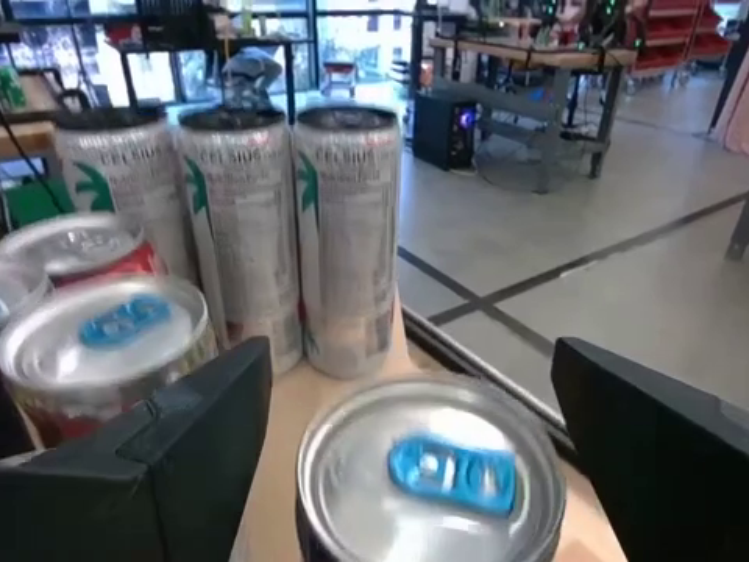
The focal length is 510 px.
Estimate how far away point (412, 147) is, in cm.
378.6
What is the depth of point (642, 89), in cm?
535.1
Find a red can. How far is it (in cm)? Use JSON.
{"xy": [85, 244], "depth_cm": 20.9}
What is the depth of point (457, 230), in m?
2.77
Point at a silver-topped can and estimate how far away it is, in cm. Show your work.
Location: (423, 455)
Edges: (297, 469), (557, 469)
Apparent span = 557 − 297 = 260 px
Actual span ≈ 6.2 cm
Distance from the camera = focal length × actual span ÷ apparent span = 510 × 6.2 ÷ 260 = 12.2 cm
